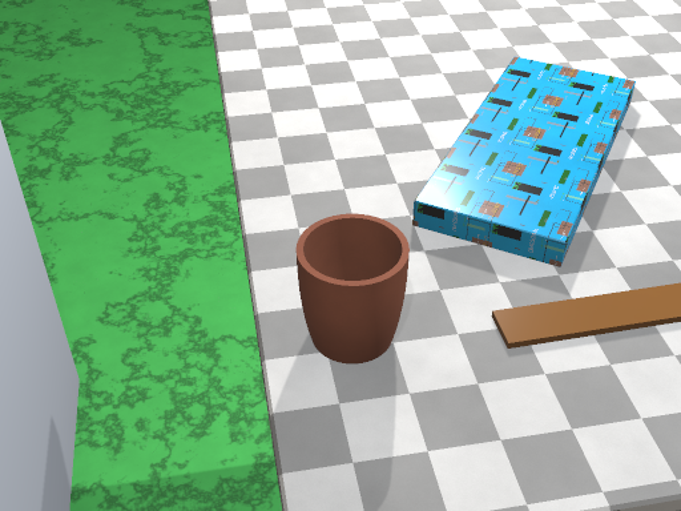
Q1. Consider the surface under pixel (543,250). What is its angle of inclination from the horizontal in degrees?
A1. 90

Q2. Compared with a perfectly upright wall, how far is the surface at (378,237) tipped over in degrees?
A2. 1

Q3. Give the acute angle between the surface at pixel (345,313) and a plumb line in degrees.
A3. 3

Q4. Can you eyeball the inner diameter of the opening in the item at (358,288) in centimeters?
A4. 5.8

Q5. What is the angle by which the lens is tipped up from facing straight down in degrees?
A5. 50

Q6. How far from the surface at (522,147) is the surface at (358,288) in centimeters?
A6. 25.6

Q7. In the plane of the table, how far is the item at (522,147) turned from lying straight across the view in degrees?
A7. 64

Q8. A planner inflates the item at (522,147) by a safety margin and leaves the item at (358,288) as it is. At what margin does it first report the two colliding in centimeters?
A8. 8.9

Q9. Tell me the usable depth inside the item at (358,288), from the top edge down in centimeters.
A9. 6.4

